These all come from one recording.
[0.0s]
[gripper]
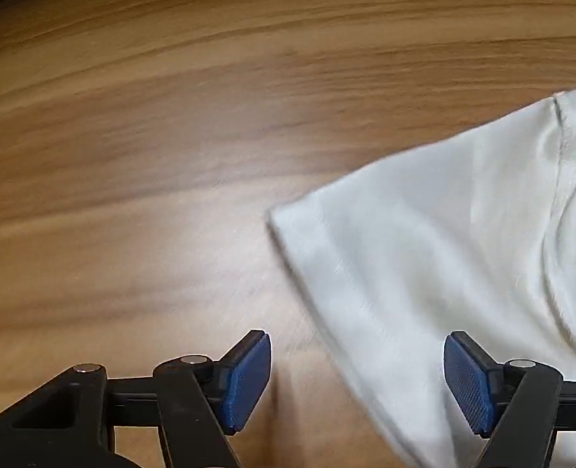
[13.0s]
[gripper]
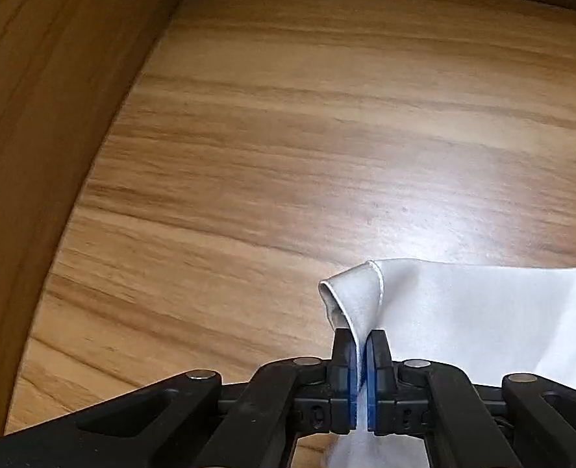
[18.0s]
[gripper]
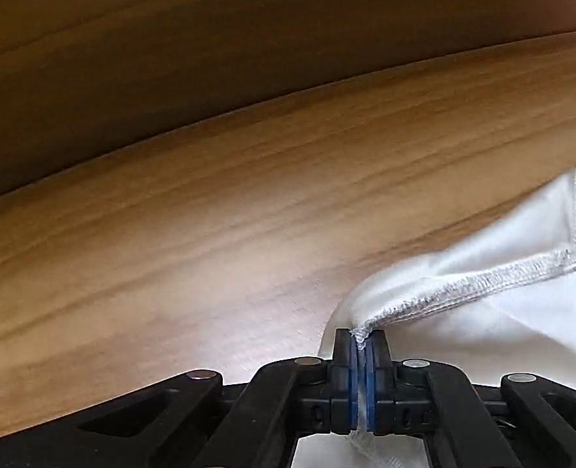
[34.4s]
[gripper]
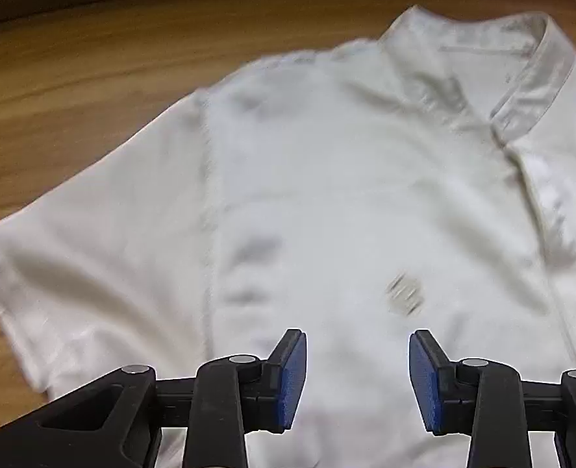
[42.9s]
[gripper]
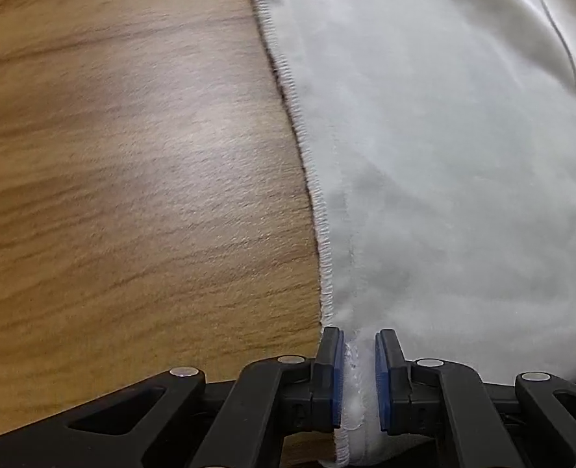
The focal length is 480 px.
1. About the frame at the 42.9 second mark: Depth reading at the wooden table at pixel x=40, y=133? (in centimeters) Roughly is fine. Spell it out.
eighteen centimetres
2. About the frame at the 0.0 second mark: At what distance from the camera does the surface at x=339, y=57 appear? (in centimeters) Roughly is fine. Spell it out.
twenty-five centimetres
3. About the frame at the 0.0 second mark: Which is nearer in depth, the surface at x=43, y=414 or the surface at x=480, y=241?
the surface at x=43, y=414
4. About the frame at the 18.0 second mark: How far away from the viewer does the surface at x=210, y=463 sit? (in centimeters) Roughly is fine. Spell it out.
seven centimetres
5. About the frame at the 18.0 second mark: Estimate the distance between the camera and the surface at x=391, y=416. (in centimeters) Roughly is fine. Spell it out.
ten centimetres
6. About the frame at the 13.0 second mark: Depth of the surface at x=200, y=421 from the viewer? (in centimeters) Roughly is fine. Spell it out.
eight centimetres
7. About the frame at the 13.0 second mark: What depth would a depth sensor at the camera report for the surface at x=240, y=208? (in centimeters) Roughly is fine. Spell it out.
thirty-one centimetres
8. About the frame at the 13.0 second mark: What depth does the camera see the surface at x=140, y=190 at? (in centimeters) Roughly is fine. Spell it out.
thirty-three centimetres
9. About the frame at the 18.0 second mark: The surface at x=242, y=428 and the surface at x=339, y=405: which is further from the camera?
the surface at x=339, y=405
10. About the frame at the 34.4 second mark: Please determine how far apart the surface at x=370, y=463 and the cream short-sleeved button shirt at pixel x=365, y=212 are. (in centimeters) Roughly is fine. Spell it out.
fourteen centimetres
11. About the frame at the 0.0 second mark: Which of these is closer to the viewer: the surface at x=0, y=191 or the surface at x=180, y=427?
the surface at x=180, y=427
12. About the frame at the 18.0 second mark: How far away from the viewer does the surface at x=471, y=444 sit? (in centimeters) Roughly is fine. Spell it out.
seven centimetres
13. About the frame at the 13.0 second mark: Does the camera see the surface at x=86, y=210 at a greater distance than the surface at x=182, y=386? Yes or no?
yes
